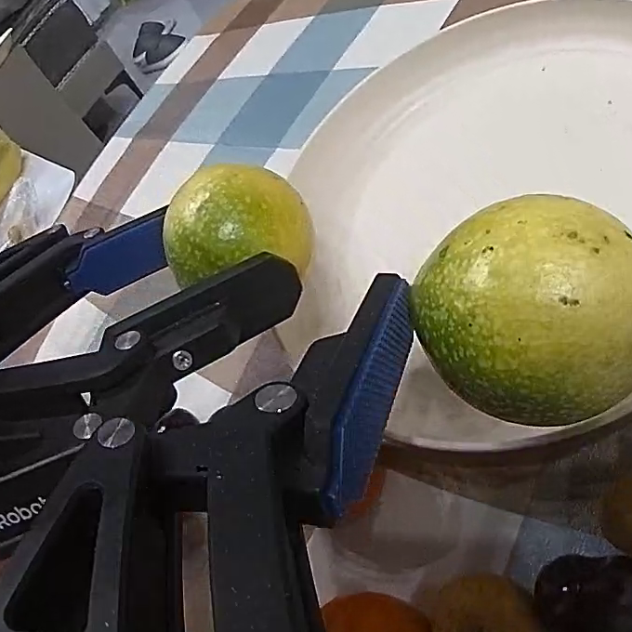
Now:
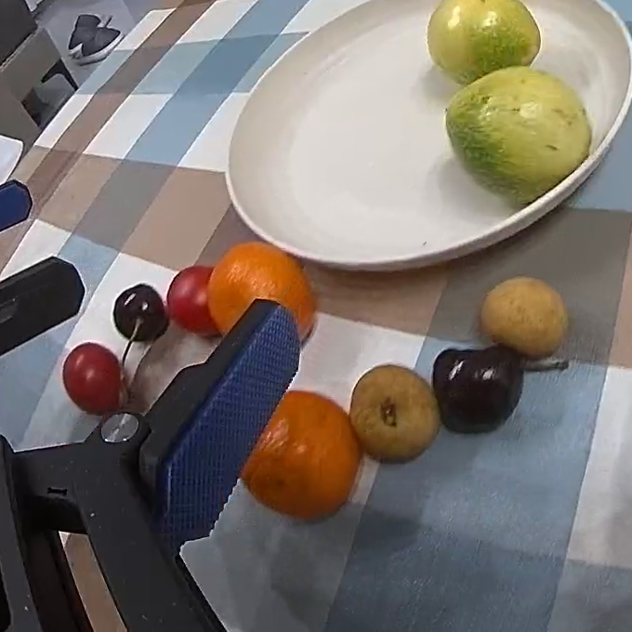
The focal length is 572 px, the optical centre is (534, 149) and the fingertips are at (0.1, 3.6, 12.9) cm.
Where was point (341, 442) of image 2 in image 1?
out of view
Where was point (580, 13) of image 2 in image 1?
out of view
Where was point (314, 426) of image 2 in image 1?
out of view
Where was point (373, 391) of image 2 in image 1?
[460, 618]
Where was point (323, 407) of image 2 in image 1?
[398, 618]
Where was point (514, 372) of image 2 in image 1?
out of view
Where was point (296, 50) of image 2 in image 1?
[351, 100]
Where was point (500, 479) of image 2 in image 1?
out of view
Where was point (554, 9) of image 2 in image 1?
out of view
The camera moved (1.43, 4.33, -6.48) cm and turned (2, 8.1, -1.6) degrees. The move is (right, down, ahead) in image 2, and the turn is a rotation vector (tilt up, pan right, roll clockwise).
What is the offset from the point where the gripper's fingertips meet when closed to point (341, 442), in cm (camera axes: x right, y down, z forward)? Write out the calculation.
Match in image 1: out of view, so can't triangulate
Depth ≈ 15.3 cm
Right of the camera ≈ -6.0 cm
Down from the camera ≈ 9.1 cm
Offset = (right, down, depth) − fingertips = (-6.0, 9.1, 15.3) − (0.1, 3.6, 12.9) = (-6.1, 5.5, 2.4) cm
Between the fingers? no
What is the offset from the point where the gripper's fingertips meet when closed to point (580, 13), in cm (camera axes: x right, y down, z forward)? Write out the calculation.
Match in image 1: out of view, so can't triangulate
Depth ≈ 29.9 cm
Right of the camera = (x − centre x) × depth / focal length = (580 − 534) × 29.9 / 572 = 2.4 cm
Down from the camera = (y − centre y) × depth / focal length = (13 − 149) × 29.9 / 572 = -7.1 cm
Offset = (right, down, depth) − fingertips = (2.4, -7.1, 29.9) − (0.1, 3.6, 12.9) = (2.3, -10.7, 17.0) cm
Between the fingers? no
